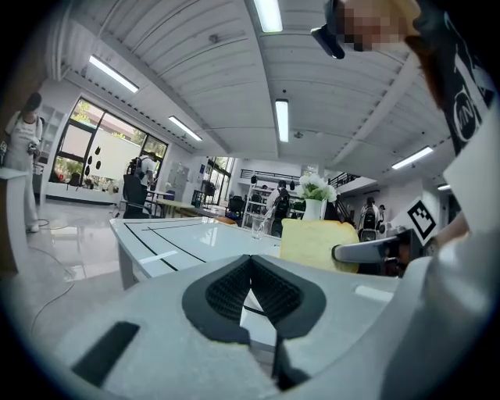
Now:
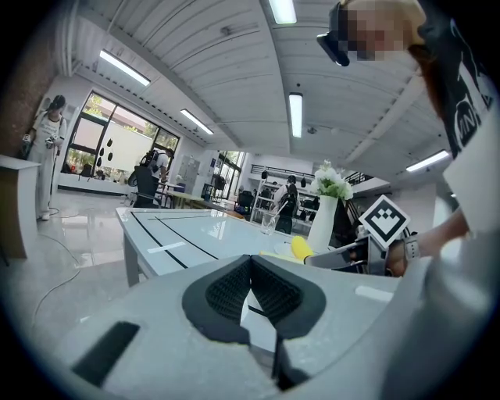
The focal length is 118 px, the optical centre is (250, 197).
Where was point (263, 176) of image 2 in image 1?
[253, 181]
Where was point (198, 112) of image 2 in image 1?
[186, 119]
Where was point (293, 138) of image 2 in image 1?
[280, 143]
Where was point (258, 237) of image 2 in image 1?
[249, 242]
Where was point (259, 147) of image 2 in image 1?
[248, 152]
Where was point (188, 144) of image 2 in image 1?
[177, 151]
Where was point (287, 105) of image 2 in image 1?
[274, 111]
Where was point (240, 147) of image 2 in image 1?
[229, 152]
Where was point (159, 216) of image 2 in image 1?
[152, 226]
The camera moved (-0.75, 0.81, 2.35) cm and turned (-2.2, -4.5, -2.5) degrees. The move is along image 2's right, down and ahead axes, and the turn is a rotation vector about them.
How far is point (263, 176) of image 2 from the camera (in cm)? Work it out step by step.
In image 1: (253, 181)
Lens distortion: small
Corrected for the turn = (253, 181) rotated by (2.2, 4.5, 2.5) degrees = (263, 177)
Shift in y = 177 - 176 = 1 px, too small to triangulate
Depth ≈ 341.5 cm
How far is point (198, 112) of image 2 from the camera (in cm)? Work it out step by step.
In image 1: (186, 119)
Lens distortion: too large to triangulate
Depth ≈ 286.8 cm
